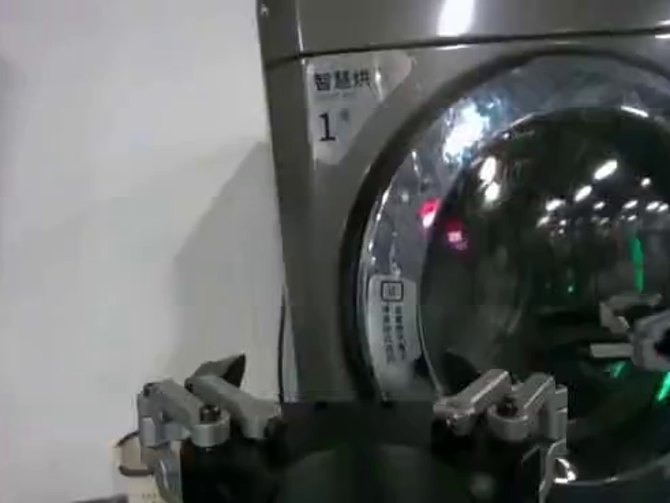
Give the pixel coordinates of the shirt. This photo doesn't show any shirt.
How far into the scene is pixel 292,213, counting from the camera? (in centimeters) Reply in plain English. The distance from the camera to pixel 292,213 is 52.7 cm.
